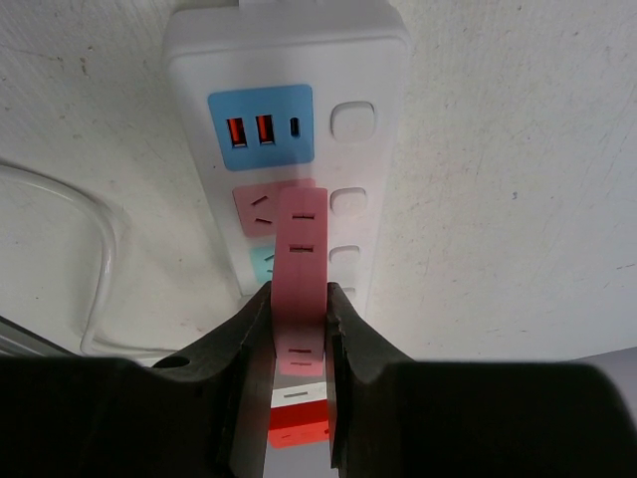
Which is further off, pixel (370, 147) or pixel (501, 255)? Reply in plain English. -> Pixel (501, 255) is the more distant one.
what depth is pixel (148, 116) at
Reply in plain English. -> About 6.2 inches from the camera.
please estimate depth for pixel (118, 224)
Reply in plain English. -> It's 8.1 inches away.
